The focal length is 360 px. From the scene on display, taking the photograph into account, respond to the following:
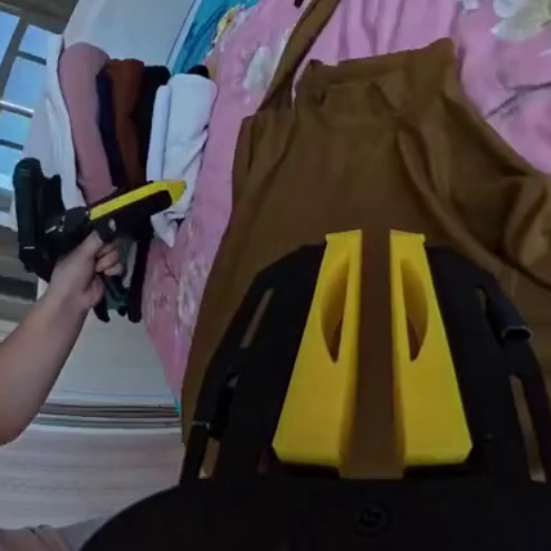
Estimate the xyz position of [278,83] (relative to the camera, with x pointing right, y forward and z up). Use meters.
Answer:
(-0.004, 0.379, 0.216)

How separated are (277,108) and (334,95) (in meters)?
0.10

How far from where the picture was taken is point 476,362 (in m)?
0.07

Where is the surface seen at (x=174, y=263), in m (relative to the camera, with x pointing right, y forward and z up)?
(-0.187, 0.669, 0.020)

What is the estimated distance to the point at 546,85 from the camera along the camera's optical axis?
13.8cm

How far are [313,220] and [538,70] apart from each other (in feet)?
0.69

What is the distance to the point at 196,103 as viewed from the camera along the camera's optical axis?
2.023 ft

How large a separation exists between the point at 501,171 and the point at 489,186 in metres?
0.01

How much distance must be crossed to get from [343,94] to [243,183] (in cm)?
16.8

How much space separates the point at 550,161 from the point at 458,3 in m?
0.15

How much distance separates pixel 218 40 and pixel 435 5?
2.319 ft

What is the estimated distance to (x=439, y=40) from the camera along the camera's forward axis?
0.20 metres

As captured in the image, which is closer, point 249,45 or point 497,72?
point 497,72

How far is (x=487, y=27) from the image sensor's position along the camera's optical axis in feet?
0.55

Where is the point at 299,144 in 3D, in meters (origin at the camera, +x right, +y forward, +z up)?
(0.021, 0.345, 0.128)

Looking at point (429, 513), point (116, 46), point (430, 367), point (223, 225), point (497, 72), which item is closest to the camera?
point (429, 513)

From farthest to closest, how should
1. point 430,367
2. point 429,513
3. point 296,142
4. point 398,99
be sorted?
point 296,142, point 398,99, point 430,367, point 429,513

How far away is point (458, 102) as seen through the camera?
18.0 centimetres

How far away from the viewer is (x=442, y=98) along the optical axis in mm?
195

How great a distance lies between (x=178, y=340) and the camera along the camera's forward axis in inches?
24.40

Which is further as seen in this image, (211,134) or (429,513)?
(211,134)

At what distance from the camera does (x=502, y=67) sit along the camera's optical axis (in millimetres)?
162

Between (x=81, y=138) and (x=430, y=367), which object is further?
(x=81, y=138)
